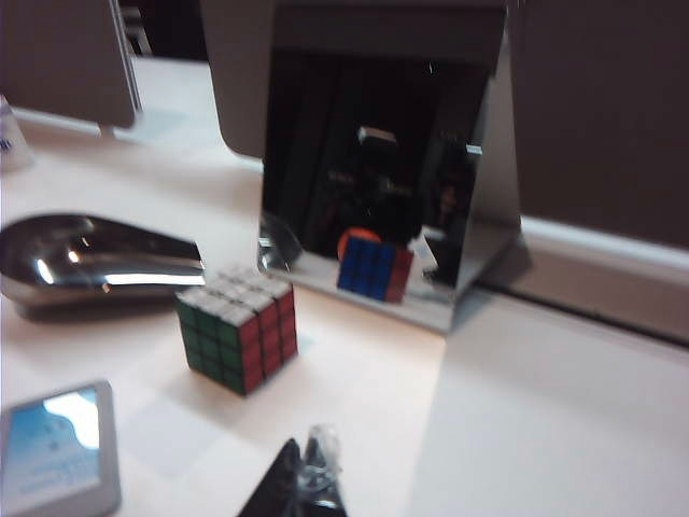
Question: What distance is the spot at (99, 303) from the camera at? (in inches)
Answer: About 16.5 inches from the camera.

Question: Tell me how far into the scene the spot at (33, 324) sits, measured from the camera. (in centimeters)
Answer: Roughly 40.0 centimeters from the viewpoint.

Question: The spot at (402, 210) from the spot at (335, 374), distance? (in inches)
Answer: About 5.5 inches.

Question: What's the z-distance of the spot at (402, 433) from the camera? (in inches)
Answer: 11.8 inches, roughly.

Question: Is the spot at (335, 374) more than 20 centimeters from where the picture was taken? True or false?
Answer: true

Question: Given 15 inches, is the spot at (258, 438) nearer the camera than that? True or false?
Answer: true

